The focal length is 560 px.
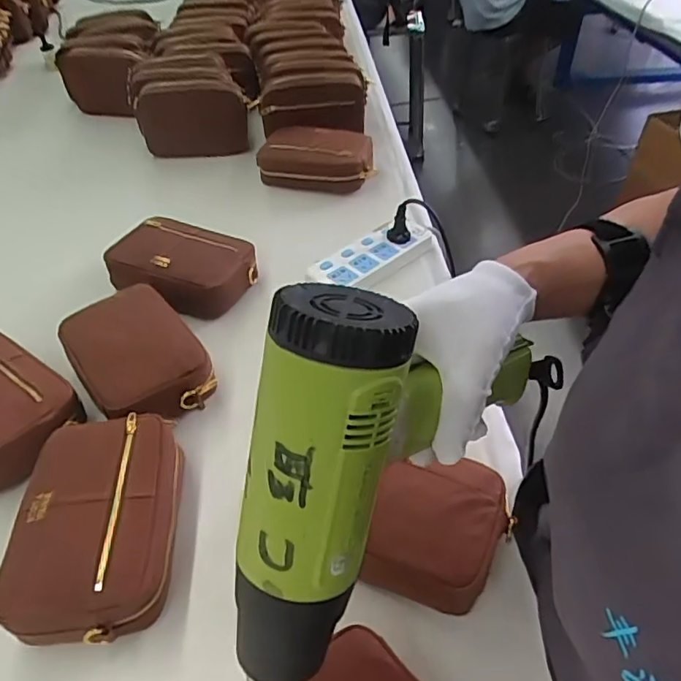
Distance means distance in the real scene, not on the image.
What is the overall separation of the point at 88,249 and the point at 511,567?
99.0cm

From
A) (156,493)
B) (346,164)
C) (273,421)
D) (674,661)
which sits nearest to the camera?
(674,661)

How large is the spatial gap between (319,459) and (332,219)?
748 millimetres

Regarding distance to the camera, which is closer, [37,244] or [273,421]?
[273,421]

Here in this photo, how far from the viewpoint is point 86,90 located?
104.3 centimetres

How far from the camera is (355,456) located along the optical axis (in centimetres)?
25.6

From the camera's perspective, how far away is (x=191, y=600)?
0.48 m

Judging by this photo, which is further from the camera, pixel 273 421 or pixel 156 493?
pixel 156 493

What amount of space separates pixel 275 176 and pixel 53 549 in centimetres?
65.0

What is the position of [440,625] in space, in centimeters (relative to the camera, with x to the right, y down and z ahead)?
(8.1, 23.2, 45.6)

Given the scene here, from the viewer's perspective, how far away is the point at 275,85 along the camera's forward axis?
94.2 centimetres

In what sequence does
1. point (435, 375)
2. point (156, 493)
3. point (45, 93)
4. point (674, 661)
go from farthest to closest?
1. point (45, 93)
2. point (156, 493)
3. point (435, 375)
4. point (674, 661)

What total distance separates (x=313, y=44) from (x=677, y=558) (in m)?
1.04

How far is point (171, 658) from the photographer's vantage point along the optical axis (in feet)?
1.51

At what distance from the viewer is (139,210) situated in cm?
101.7

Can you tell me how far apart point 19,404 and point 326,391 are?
1.444 feet

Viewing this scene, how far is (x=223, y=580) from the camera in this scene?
47.5 centimetres

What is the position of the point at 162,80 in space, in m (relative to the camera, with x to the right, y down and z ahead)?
(-0.294, -0.431, 0.923)

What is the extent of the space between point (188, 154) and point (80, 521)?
712 millimetres

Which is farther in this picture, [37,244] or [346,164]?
[37,244]

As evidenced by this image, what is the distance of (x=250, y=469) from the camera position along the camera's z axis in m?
0.28

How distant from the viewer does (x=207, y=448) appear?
59.1 cm

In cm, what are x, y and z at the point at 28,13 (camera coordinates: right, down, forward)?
(-68.9, -72.3, 123.5)
